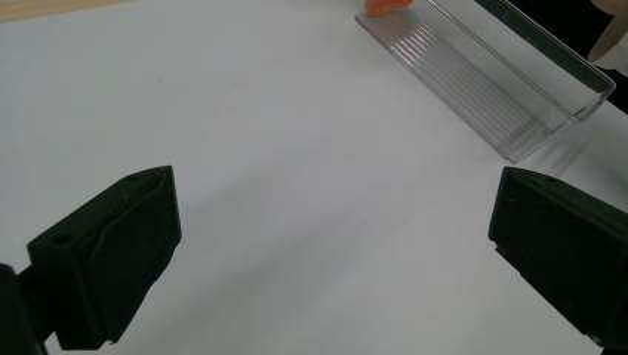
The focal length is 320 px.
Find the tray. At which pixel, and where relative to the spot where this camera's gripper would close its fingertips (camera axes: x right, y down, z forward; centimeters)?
(489, 82), offset (20.4, -11.9, 27.9)

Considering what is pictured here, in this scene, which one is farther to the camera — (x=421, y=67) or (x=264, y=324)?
(x=421, y=67)

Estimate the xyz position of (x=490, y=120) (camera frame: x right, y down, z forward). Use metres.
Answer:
(0.196, -0.064, 0.355)

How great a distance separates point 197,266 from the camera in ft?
0.691

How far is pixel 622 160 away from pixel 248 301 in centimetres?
45.0

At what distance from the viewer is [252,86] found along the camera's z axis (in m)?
0.302

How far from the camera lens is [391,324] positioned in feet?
0.723

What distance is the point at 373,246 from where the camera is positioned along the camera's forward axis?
0.248 metres

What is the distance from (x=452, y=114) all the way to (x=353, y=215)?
0.179 meters

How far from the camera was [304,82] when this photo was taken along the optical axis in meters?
0.320

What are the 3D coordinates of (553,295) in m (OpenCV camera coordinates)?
(0.055, 0.027, 0.073)

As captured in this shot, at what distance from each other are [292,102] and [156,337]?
0.214 metres

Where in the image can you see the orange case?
(382, 5)

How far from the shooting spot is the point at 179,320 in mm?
193

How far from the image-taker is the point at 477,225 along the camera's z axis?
11.03 inches

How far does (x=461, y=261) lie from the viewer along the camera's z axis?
25.9 cm

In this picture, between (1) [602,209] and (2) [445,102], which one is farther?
(2) [445,102]

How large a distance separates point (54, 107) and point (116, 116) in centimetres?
4.4

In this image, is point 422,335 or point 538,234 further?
point 422,335
